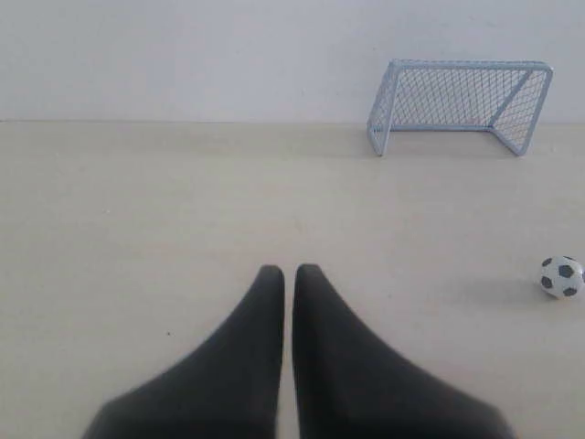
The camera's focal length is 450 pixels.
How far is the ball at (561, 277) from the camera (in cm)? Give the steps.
Physical span ≈ 3.5 cm
Opposite edges: (561, 256), (561, 298)
Span in pixels = 298 - 256 = 42 px
Depth = focal length × physical span / span in pixels = 450 × 3.5 / 42 = 37.5 cm
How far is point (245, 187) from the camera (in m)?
0.52
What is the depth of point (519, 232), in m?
0.47
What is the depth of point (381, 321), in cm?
35.5
